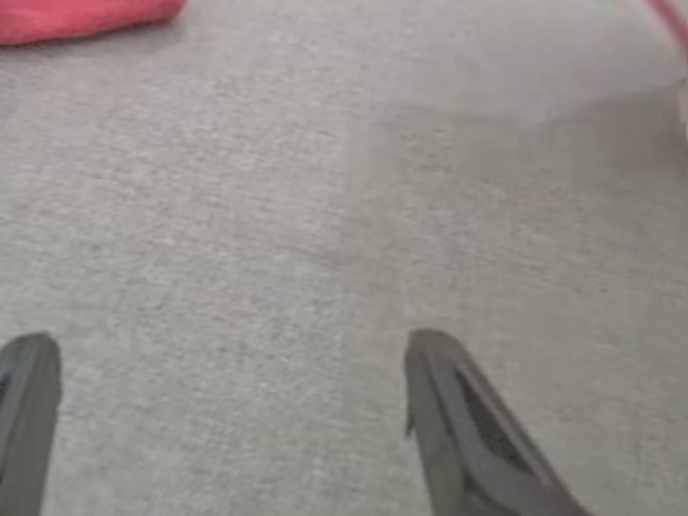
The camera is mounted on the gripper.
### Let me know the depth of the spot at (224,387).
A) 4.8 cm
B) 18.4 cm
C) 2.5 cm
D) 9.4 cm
B

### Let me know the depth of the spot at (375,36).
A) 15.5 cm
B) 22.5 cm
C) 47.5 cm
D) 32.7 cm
D

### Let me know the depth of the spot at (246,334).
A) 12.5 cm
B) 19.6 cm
B

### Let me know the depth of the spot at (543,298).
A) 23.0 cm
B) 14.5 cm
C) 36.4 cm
A

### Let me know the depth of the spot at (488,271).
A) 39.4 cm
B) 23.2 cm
B

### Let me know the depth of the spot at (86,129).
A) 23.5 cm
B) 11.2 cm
A

